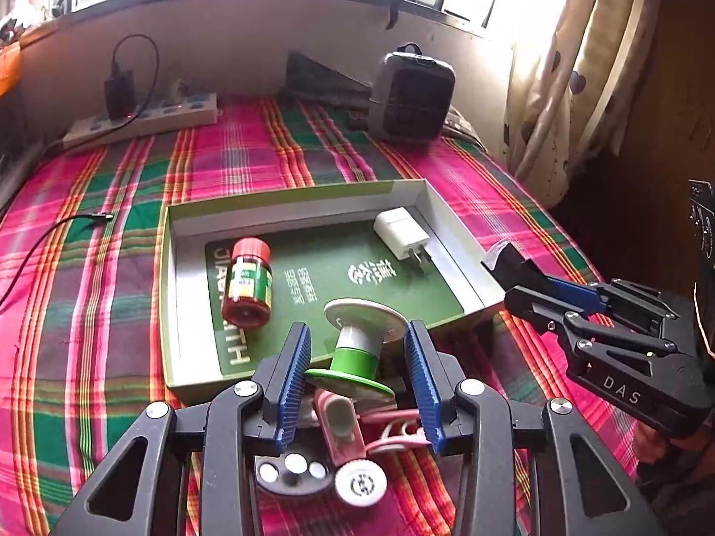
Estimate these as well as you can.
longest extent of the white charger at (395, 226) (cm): 5.3
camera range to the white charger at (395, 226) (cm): 25.6
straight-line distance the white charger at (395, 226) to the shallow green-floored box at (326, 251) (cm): 6.1
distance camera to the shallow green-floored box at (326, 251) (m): 0.249
